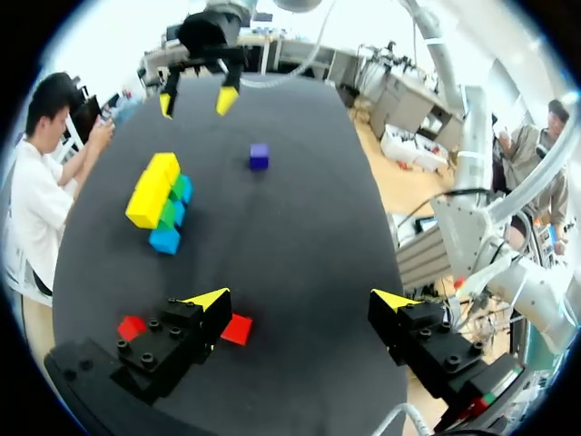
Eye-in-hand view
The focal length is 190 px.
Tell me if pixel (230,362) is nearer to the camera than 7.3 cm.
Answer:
No
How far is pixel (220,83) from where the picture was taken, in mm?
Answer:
Looks like 481 mm.
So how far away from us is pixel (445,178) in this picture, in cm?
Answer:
About 183.8 cm from the camera.
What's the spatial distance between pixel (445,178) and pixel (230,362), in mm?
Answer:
Around 2633 mm, point to point.
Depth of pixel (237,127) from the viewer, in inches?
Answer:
The depth is 14.3 in.
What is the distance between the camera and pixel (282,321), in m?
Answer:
About 0.208 m from the camera.
